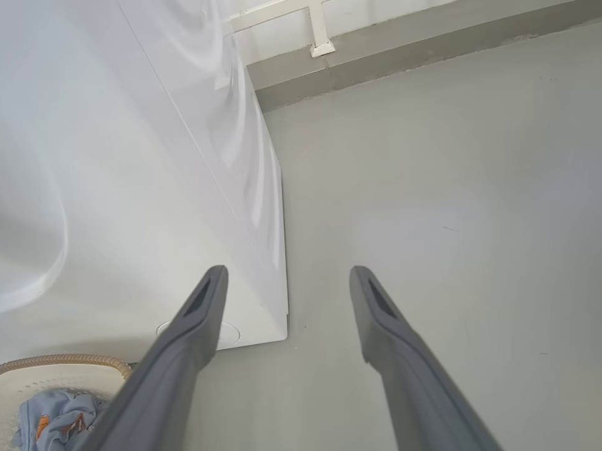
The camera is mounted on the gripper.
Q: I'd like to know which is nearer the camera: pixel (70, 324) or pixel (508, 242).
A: Pixel (70, 324) sits closer.
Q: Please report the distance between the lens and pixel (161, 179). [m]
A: 0.188 m from the camera.
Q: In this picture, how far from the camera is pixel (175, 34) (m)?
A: Its depth is about 0.223 m.
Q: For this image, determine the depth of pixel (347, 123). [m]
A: The camera is 0.698 m from pixel (347, 123).
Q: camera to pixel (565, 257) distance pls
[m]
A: I'd say 0.387 m.
